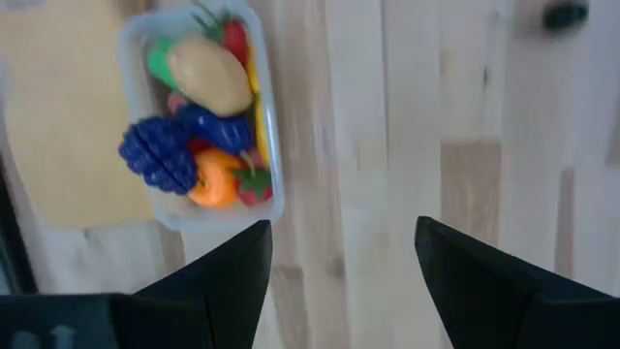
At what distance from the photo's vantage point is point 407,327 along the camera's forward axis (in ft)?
1.004

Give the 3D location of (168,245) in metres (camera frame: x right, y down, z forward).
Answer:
(-0.160, 0.075, 0.345)

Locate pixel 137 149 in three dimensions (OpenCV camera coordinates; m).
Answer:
(-0.127, -0.020, 0.225)

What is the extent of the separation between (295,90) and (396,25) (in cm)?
9.7

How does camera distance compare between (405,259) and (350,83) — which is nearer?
(350,83)

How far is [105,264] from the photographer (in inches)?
14.60

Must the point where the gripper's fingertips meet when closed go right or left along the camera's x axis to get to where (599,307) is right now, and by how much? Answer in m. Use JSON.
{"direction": "right", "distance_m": 0.030}

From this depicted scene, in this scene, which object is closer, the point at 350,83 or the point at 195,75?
the point at 195,75

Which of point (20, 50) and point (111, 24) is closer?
point (111, 24)

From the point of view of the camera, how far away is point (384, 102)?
0.262m

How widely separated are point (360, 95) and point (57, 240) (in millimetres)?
397

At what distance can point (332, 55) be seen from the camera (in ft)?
0.862

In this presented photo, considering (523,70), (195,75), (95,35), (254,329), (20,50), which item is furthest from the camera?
(20,50)

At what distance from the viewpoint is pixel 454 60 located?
24.4 centimetres

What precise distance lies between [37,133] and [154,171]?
0.177 meters

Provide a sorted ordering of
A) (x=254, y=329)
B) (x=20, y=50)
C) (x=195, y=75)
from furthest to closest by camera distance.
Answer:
1. (x=20, y=50)
2. (x=195, y=75)
3. (x=254, y=329)

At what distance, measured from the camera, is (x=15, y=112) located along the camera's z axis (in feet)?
1.008

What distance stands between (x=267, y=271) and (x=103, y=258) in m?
0.364

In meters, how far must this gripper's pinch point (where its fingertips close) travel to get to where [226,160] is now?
0.172

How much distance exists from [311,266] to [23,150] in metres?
0.313

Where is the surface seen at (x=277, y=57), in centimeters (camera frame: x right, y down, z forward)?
(-3.1, -10.5, 27.2)

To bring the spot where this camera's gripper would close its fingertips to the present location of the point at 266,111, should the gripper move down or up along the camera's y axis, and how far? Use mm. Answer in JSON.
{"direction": "up", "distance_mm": 68}

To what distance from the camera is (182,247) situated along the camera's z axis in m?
0.341

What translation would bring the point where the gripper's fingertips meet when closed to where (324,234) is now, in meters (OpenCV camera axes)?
(0.000, 0.035, 0.192)

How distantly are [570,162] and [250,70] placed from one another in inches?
10.08

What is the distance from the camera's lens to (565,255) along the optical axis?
259 mm

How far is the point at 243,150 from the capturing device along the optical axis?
0.250 metres
